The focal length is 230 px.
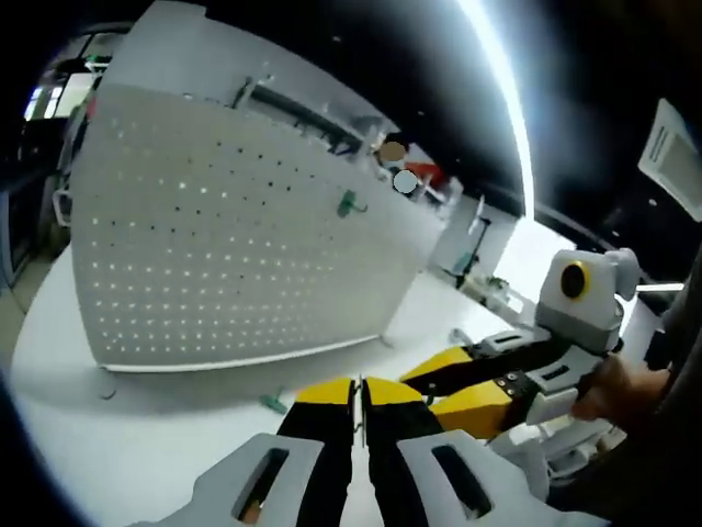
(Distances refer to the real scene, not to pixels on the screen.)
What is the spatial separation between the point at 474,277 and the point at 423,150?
8.364 feet

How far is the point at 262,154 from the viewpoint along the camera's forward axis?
0.23 metres

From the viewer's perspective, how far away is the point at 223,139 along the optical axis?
0.617 ft

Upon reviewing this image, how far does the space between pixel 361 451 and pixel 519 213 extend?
5.79 m

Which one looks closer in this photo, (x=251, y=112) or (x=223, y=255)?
(x=223, y=255)

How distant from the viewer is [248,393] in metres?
0.31

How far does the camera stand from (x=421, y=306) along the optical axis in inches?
42.25

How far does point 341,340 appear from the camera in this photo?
0.54 m

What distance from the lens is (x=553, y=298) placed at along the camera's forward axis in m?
0.12

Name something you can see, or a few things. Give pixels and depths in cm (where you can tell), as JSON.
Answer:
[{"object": "loose green hook", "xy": [271, 405], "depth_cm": 30.2}, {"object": "white pegboard mounting plate", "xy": [208, 253], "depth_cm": 23.9}, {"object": "white table", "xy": [132, 439]}]

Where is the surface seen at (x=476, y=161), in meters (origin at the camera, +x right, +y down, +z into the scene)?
(2.261, -1.969, 3.556)

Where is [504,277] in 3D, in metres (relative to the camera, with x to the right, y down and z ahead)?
(3.369, 0.194, 4.469)

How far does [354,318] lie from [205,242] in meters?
0.37

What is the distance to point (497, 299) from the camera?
294.9 cm

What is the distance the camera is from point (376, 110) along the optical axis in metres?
2.98

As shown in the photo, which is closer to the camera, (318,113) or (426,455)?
(426,455)

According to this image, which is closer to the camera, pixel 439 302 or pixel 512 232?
pixel 439 302

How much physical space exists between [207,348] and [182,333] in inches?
2.12
